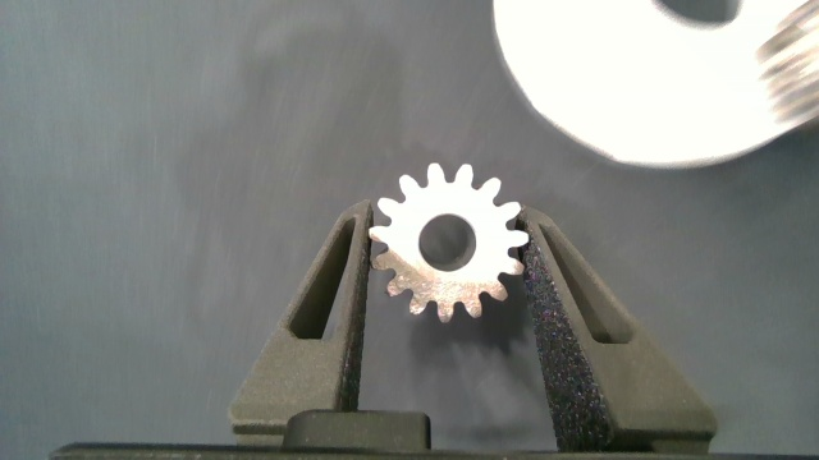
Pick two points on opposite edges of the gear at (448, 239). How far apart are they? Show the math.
Actual size ~ 3.5 cm
Endpoints: (439, 165), (457, 302)
Size in the image = sqrt((457 - 439)**2 + (302 - 165)**2) = 138 px
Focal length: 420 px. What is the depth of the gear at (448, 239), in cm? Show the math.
Distance from the camera = focal length * actual size / size in the image = 420 * 3.5 / 138 = 10.7 cm
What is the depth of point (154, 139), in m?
0.171
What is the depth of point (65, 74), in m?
0.172
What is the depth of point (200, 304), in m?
0.169
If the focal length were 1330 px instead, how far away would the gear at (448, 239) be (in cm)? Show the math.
Distance from the camera = focal length * actual size / size in the image = 1330 * 3.5 / 138 = 33.7 cm
